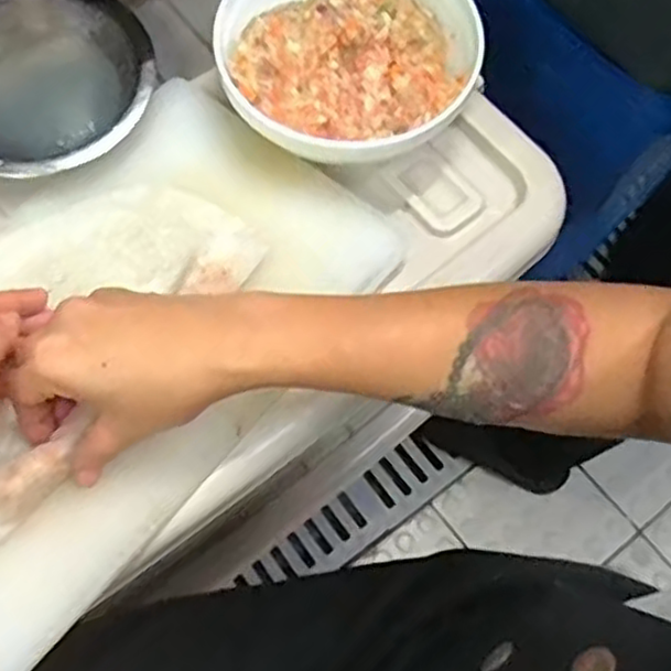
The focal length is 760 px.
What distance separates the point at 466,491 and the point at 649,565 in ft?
0.86

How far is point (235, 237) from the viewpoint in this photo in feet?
1.49

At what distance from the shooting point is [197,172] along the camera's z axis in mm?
494

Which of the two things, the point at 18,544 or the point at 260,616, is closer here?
the point at 18,544

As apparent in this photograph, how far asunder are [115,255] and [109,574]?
190mm

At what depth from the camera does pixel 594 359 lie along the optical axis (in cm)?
35.0

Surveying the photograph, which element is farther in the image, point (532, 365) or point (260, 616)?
point (260, 616)

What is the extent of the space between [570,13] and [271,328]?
47.5 centimetres

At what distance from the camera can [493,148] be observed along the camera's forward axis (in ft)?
1.75

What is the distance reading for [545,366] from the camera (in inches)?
13.82

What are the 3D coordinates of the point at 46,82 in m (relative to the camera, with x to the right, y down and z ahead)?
(-0.194, -0.170, 0.499)

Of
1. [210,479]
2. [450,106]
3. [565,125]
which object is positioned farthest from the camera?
[565,125]

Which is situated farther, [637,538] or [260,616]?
[637,538]

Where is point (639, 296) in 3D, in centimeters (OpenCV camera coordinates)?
(14.1, -1.8, 36.2)

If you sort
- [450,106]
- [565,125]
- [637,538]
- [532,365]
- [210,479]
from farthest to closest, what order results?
1. [637,538]
2. [565,125]
3. [450,106]
4. [210,479]
5. [532,365]

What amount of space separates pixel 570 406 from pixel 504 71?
0.49 meters

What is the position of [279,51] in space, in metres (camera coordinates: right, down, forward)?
(-0.036, -0.181, 0.480)

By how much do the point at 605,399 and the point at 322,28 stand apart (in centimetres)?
28.8

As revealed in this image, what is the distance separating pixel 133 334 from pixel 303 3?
275 mm

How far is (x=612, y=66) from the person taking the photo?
0.68 meters

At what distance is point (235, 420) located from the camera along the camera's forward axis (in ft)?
1.40

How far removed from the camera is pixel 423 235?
1.659ft

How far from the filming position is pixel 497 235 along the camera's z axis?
1.673 feet
